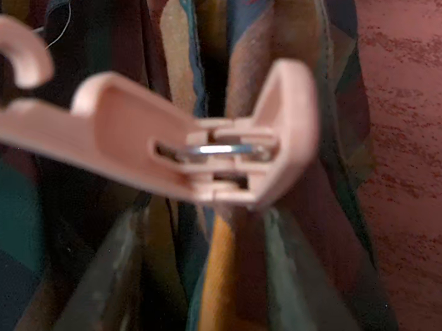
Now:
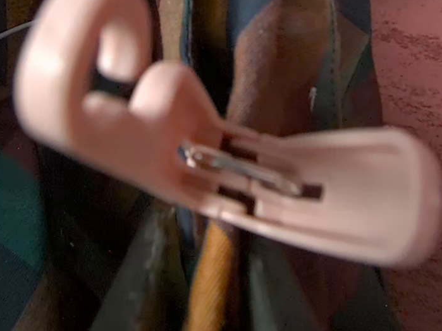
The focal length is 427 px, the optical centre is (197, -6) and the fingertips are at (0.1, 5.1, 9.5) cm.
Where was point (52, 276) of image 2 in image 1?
[50, 280]
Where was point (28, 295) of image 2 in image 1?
[28, 297]
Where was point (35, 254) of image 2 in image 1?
[33, 259]
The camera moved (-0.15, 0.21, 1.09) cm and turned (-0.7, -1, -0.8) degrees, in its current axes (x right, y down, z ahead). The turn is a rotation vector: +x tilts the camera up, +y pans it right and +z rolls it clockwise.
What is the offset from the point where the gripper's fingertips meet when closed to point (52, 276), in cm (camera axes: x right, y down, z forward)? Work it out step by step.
Same point in image 1: (50, 280)
Lens distortion: small
Without the rotation = (50, 280) rotated by (0.7, 1, 0.8) degrees = (56, 269)
Shift in y = 269 - 276 = -7 px, too small to triangulate
Depth ≈ 22.2 cm
Right of the camera ≈ -7.6 cm
Down from the camera ≈ 13.7 cm
From the fingertips = (right, down, depth) - fingertips = (-7.6, 13.7, 22.2) - (0.1, 5.1, 9.5) = (-7.7, 8.6, 12.7) cm
Would the fingertips close on that exact spot? no
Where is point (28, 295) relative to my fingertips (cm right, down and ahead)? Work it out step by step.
Same point in image 1: (28, 297)
Lens distortion: small, but non-square pixels can throw off triangulation
Depth ≈ 20.8 cm
Right of the camera ≈ -8.3 cm
Down from the camera ≈ 13.7 cm
From the fingertips = (right, down, depth) - fingertips = (-8.3, 13.7, 20.8) - (0.1, 5.1, 9.5) = (-8.4, 8.6, 11.3) cm
Would the fingertips close on that exact spot? no
